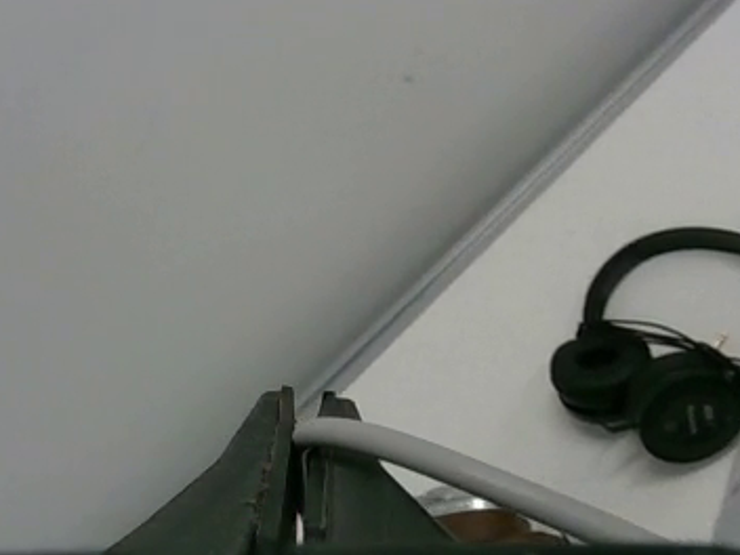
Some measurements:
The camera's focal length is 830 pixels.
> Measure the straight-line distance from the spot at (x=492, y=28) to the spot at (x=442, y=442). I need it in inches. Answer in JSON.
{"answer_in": 13.3}
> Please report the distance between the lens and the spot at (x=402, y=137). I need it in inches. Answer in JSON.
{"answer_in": 27.2}
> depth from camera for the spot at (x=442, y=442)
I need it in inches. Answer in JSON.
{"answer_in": 25.1}
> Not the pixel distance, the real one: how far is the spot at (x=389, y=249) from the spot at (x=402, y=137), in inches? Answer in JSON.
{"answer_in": 4.1}
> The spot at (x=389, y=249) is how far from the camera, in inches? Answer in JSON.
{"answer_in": 29.3}
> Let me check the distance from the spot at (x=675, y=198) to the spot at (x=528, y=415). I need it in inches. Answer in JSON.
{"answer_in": 8.0}
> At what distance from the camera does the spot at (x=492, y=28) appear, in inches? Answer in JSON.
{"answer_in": 26.8}
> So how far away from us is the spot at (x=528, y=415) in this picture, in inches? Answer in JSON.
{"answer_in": 24.0}
